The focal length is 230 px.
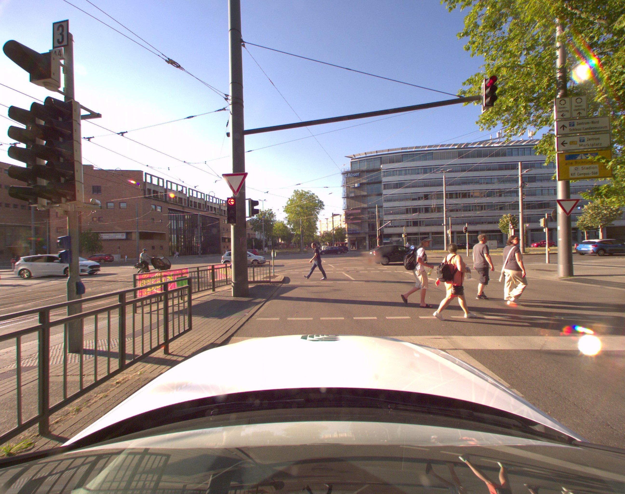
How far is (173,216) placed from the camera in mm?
62353

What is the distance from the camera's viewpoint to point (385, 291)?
25.6 feet

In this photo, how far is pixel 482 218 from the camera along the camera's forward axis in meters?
57.2

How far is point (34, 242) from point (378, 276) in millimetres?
66846

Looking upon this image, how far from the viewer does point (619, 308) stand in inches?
214

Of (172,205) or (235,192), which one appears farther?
(172,205)

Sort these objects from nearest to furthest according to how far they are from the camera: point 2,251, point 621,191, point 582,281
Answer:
point 582,281
point 621,191
point 2,251

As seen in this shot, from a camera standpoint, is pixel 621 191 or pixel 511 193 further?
pixel 511 193

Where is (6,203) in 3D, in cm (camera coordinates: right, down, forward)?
(-6574, -876, 4948)

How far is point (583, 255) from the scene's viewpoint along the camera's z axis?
21.7 meters

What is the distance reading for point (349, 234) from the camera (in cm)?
6451

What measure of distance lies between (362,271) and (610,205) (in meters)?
12.0

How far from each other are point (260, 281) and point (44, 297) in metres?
8.06

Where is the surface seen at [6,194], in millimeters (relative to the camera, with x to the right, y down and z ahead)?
(-65766, -10793, 49524)

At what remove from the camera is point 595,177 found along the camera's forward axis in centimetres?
996

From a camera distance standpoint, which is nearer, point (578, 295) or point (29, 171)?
point (29, 171)

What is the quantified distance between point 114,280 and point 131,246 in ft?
163

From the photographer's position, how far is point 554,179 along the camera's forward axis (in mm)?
10214

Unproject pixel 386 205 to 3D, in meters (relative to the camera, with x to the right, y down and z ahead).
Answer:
(17.81, -10.23, 59.95)

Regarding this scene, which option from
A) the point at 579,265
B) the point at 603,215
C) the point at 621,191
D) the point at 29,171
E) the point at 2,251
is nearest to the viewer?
the point at 29,171

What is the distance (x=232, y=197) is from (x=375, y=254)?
1286cm

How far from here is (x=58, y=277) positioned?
56.6 ft

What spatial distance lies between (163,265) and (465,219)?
208 ft
